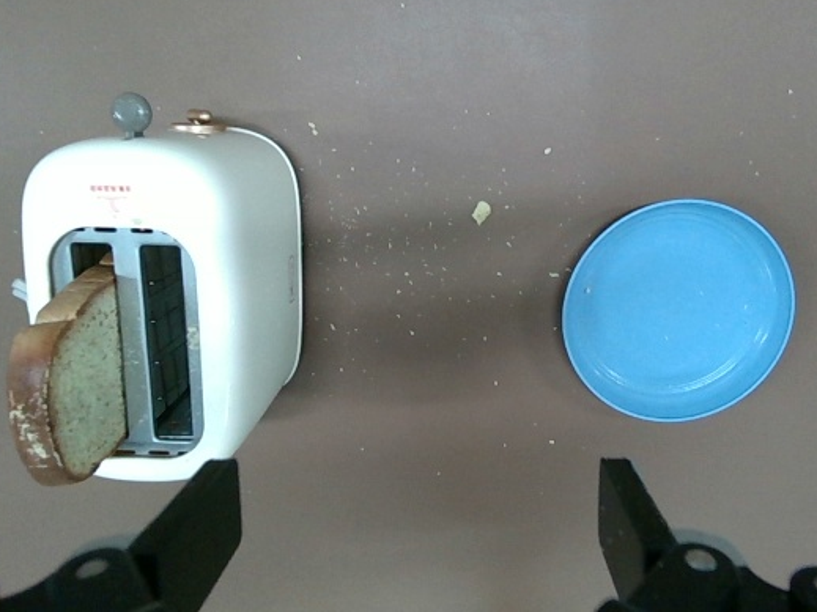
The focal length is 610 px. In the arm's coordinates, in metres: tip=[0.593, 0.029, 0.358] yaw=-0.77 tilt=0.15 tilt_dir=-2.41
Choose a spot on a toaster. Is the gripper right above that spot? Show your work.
Toaster: pixel (191, 203)
Where the gripper would land: (452, 214)
Gap right in the picture ~ -0.149 m
Gap up in the picture ~ 0.040 m
Picture right, in the arm's axes = (cos(yaw), sin(yaw)) = (cos(-0.77), sin(-0.77)) = (0.718, -0.696)
Picture up, in the arm's axes = (-sin(yaw), cos(yaw)) = (0.696, 0.718)
Move = gap right * picture right + gap up * picture up = -0.149 * (0.718, -0.696) + 0.040 * (0.696, 0.718) = (-0.079, 0.132) m
New position = tip + move = (0.593, 0.029) + (-0.079, 0.132) = (0.514, 0.161) m
Distance to move = sqrt((-0.079)**2 + 0.132**2) = 0.154 m
Lined up (within 0.02 m)? 0.154 >= 0.02, so no
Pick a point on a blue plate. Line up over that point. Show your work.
Blue plate: pixel (680, 296)
Where the gripper would land: (452, 214)
Gap right in the picture ~ 0.199 m
Gap up in the picture ~ -0.074 m
Picture right, in the arm's axes = (cos(yaw), sin(yaw)) = (cos(-0.77), sin(-0.77)) = (0.718, -0.696)
Picture up, in the arm's axes = (-sin(yaw), cos(yaw)) = (0.696, 0.718)
Move = gap right * picture right + gap up * picture up = 0.199 * (0.718, -0.696) + (-0.074) * (0.696, 0.718) = (0.091, -0.192) m
New position = tip + move = (0.593, 0.029) + (0.091, -0.192) = (0.684, -0.163) m
Distance to move = sqrt(0.091**2 + (-0.192)**2) = 0.212 m
Lined up to begin with (within 0.02 m)? 0.212 >= 0.02, so no
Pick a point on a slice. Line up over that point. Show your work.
Slice: pixel (65, 372)
Where the gripper would land: (452, 214)
Gap right in the picture ~ -0.200 m
Gap up in the picture ~ -0.039 m
Picture right, in the arm's axes = (cos(yaw), sin(yaw)) = (cos(-0.77), sin(-0.77)) = (0.718, -0.696)
Picture up, in the arm's axes = (-sin(yaw), cos(yaw)) = (0.696, 0.718)
Move = gap right * picture right + gap up * picture up = -0.200 * (0.718, -0.696) + (-0.039) * (0.696, 0.718) = (-0.171, 0.111) m
New position = tip + move = (0.593, 0.029) + (-0.171, 0.111) = (0.422, 0.140) m
Distance to move = sqrt((-0.171)**2 + 0.111**2) = 0.204 m
Lined up to begin with (within 0.02 m)? 0.204 >= 0.02, so no
